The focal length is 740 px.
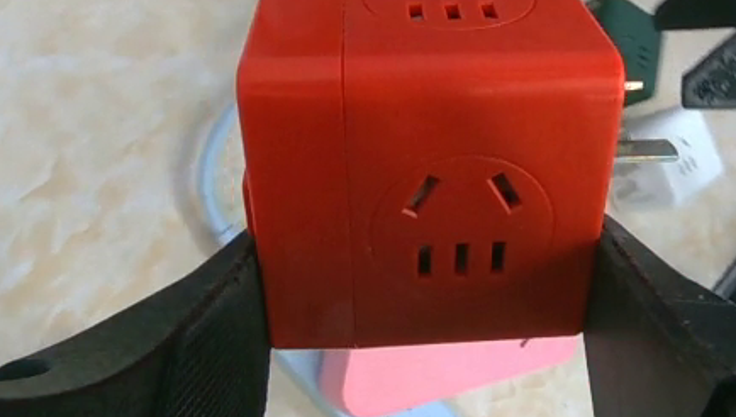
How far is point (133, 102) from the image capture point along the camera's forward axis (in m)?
0.372

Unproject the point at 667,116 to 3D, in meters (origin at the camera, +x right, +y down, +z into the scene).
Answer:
(0.197, -0.060, 0.462)

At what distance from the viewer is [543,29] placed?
115mm

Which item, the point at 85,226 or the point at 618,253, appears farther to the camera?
the point at 85,226

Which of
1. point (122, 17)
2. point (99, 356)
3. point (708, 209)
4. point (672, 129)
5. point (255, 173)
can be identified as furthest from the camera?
point (708, 209)

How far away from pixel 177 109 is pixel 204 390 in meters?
0.303

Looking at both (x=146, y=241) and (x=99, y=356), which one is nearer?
(x=99, y=356)

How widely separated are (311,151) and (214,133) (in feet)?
0.923

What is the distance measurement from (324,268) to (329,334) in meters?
0.016

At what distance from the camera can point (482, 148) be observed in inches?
4.46

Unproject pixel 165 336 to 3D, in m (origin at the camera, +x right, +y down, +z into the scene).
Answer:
(-0.023, 0.015, 0.090)

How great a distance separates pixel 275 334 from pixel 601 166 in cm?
6.5

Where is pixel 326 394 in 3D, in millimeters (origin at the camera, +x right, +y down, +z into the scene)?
(-18, 86, 357)

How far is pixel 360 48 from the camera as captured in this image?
0.110m

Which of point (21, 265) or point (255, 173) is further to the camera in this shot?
point (21, 265)

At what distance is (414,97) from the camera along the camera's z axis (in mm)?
108

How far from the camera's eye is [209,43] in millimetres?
392

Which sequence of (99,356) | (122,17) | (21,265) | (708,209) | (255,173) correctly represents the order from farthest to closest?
(708,209) → (122,17) → (21,265) → (255,173) → (99,356)

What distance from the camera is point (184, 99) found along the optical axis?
1.257 feet

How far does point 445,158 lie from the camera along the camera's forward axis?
0.114m

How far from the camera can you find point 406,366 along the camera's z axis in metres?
0.351

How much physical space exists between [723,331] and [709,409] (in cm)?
1.1

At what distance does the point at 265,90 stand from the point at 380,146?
0.019m
